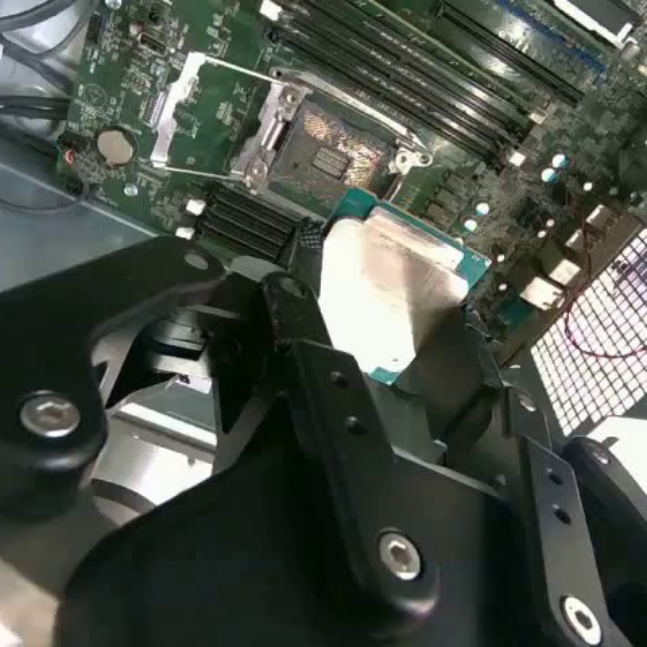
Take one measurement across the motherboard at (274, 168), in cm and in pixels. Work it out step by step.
Real size ≈ 33.2 cm
Edge pixels: (59, 168), (623, 168)
Apparent size = 623 - 59 = 564 px
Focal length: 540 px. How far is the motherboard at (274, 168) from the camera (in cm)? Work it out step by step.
Depth = focal length × real size / apparent size = 540 × 33.2 / 564 = 31.8 cm
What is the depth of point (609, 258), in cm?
30.5
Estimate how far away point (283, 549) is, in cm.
6.4
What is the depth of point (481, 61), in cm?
27.7
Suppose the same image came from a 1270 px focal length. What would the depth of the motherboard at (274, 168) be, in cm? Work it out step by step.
Depth = focal length × real size / apparent size = 1270 × 33.2 / 564 = 74.8 cm
